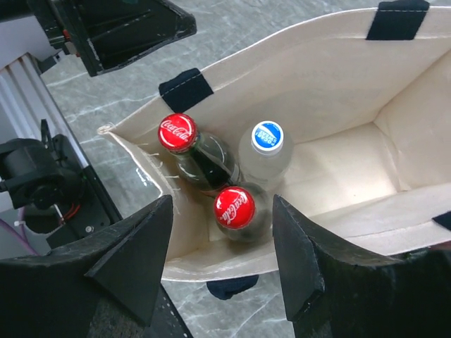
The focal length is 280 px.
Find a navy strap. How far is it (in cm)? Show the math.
Location: (188, 88)
Edges: (165, 102), (203, 77)
Apparent size = sqrt((203 - 165)^2 + (102 - 77)^2) = 45 px
Real size ≈ 3.7 cm
Distance = focal length * real size / apparent size = 280 * 3.7 / 45 = 23.0 cm
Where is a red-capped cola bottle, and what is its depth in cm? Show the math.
Location: (207, 165)
Edges: (180, 176), (212, 135)
Apparent size = sqrt((212 - 180)^2 + (176 - 135)^2) = 52 px
Real size ≈ 4.8 cm
Distance = focal length * real size / apparent size = 280 * 4.8 / 52 = 25.8 cm
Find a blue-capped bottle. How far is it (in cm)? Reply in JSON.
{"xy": [265, 149], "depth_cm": 25.7}
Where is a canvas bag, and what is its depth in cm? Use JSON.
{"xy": [361, 101], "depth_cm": 33.5}
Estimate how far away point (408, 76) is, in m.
0.29
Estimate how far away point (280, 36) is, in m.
0.23
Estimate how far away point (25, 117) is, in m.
0.52
